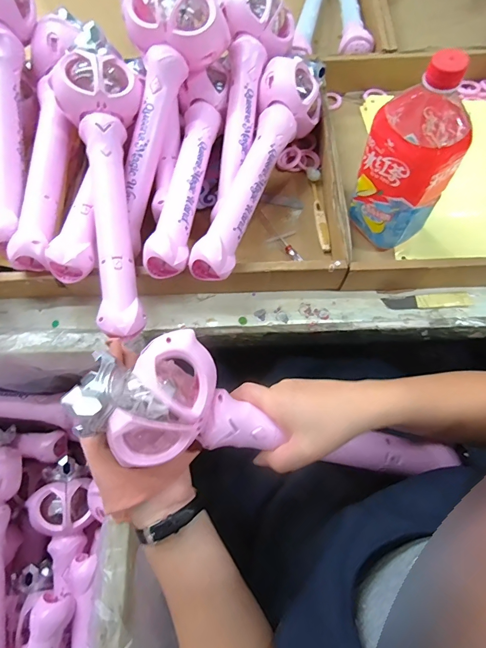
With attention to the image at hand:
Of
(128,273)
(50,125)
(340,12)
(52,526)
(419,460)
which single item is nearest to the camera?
(419,460)

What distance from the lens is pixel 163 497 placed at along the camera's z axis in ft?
1.023

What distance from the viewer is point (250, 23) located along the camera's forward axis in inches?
19.04

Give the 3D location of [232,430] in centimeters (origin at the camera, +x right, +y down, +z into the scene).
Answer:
(-0.9, 8.9, 31.0)

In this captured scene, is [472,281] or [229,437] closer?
[229,437]

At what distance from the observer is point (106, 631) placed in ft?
1.120

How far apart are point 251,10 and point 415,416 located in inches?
20.77

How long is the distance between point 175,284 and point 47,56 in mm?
330

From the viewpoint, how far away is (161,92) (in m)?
0.450

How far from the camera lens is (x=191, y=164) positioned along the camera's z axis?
1.511 ft

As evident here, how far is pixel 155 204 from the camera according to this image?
477 mm

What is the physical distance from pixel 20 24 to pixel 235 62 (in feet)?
0.873

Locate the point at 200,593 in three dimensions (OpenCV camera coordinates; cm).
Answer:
(-3.4, 21.7, 29.9)

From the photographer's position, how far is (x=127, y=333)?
38.6 cm

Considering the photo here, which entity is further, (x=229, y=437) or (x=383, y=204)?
(x=383, y=204)

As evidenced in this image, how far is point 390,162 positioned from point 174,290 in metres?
0.289

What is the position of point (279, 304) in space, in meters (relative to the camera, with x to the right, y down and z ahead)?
(0.047, -0.025, 0.478)

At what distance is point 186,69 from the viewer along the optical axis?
46.4cm

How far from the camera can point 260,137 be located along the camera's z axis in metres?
0.473

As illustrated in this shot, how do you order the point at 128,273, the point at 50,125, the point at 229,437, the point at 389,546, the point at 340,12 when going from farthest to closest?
the point at 340,12
the point at 50,125
the point at 128,273
the point at 229,437
the point at 389,546

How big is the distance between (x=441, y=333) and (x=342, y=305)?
13.2 cm

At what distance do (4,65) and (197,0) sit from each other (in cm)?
23.9

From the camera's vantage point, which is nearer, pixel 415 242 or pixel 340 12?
pixel 415 242
